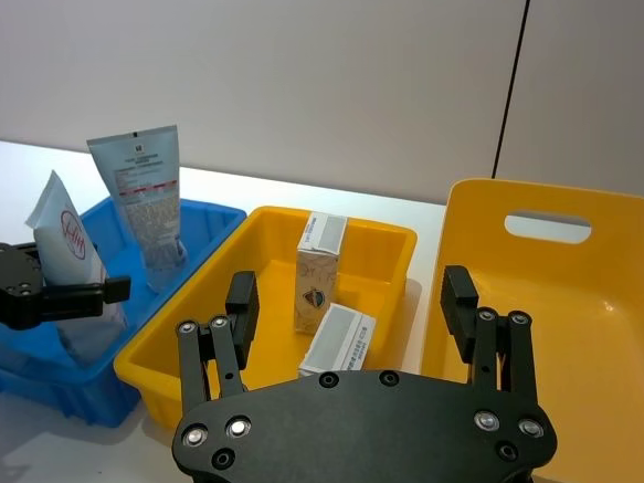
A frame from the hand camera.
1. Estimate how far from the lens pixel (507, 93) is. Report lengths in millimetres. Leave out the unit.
481
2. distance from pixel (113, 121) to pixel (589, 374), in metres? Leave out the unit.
0.762
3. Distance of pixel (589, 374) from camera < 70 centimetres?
yes
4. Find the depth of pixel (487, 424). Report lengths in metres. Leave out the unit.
0.108
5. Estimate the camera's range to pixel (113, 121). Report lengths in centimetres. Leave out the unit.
73.9
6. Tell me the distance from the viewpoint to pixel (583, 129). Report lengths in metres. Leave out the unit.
0.470
